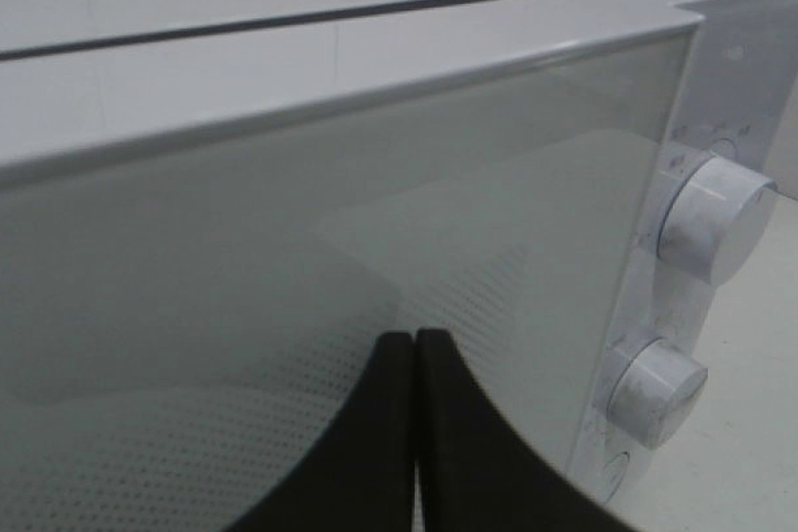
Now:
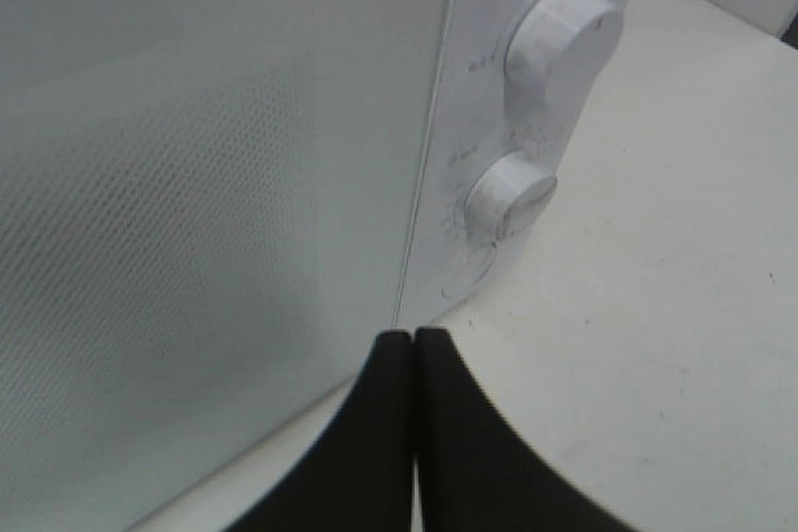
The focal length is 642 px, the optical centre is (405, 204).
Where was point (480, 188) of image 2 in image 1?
[626, 384]
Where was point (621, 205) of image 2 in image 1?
[744, 406]
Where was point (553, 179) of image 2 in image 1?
[705, 372]
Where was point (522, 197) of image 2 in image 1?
[677, 393]
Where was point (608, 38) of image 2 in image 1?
[764, 213]
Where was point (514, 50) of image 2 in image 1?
[670, 226]
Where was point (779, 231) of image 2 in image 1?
out of view
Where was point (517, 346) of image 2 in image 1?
out of view
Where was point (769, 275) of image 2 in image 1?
out of view
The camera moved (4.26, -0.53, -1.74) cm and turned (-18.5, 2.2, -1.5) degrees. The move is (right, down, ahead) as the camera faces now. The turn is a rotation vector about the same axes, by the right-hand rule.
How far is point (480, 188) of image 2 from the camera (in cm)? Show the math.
Match in image 1: (626, 384)
Lens distortion: small
With the camera's turn undone = (626, 384) rotated by (18.5, -2.2, 1.5) degrees = (589, 176)
Parallax in x = 589 − 480 = 109 px
Pixels from centre = 589 − 405 = 184 px
Depth = (focal length × move right − pixels from centre × move ahead) ÷ parallax = (642 × 4.26 − 184 × (-1.74)) ÷ 109 = (2734.92 − (-320.16)) ÷ 109 = 3055.08 ÷ 109 = 28.0 cm
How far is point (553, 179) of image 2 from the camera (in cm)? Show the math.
Match in image 1: (705, 372)
Lens distortion: small
With the camera's turn undone = (705, 372) rotated by (18.5, -2.2, 1.5) degrees = (665, 167)
Parallax in x = 665 − 553 = 112 px
Pixels from centre = 665 − 405 = 260 px
Depth = (focal length × move right − pixels from centre × move ahead) ÷ parallax = (642 × 4.26 − 260 × (-1.74)) ÷ 112 = (2734.92 − (-452.4)) ÷ 112 = 3187.32 ÷ 112 = 28.5 cm
